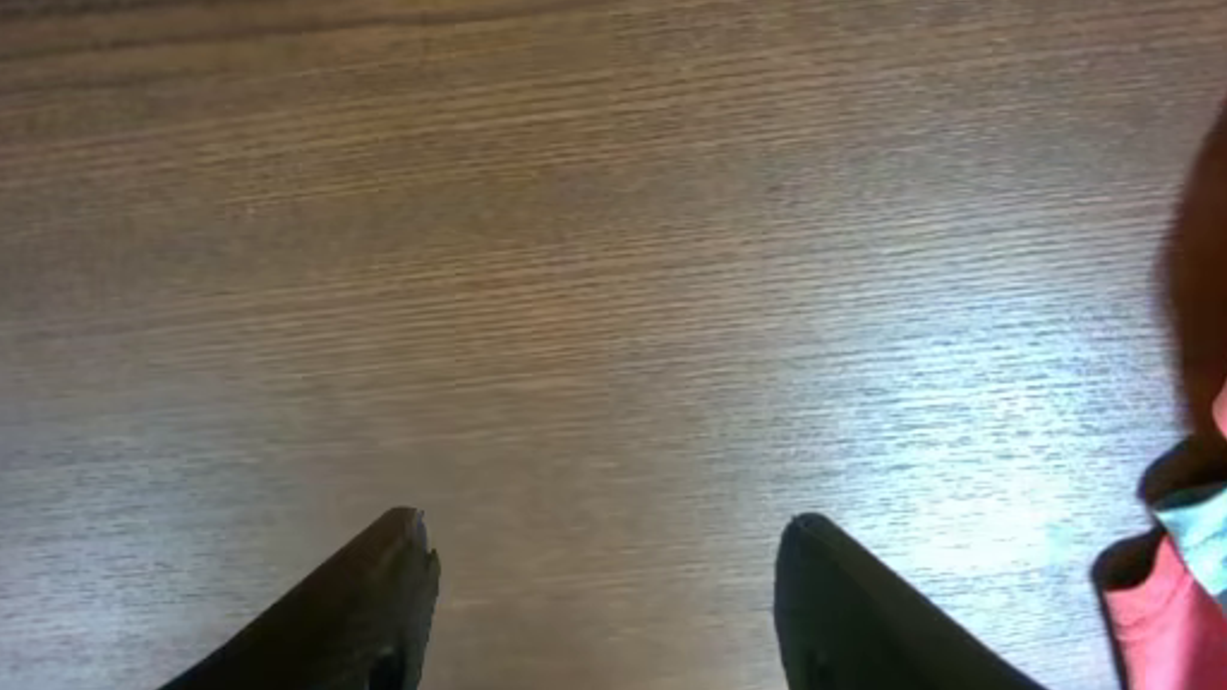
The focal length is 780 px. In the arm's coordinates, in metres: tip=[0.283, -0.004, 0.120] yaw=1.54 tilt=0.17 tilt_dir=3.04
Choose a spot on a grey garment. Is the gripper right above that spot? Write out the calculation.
Grey garment: at (1218, 521)
Spot straight below the gripper: (597, 272)
Offset right in the picture ~ 0.185 m
Offset up in the picture ~ -0.072 m
Picture right, in the arm's axes = (cos(yaw), sin(yaw)) = (cos(1.54), sin(1.54)) = (0.031, 1.000)
Picture up, in the arm's axes = (-sin(yaw), cos(yaw)) = (-1.000, 0.031)
Move = offset right * picture right + offset up * picture up = 0.185 * (0.031, 1.000) + (-0.072) * (-1.000, 0.031) = (0.078, 0.183) m
Goal = tip + move = (0.283, -0.004) + (0.078, 0.183) = (0.361, 0.179) m
Length of the move = sqrt(0.078**2 + 0.183**2) = 0.199 m
Lined up (within 0.02 m)? 0.199 >= 0.02, so no
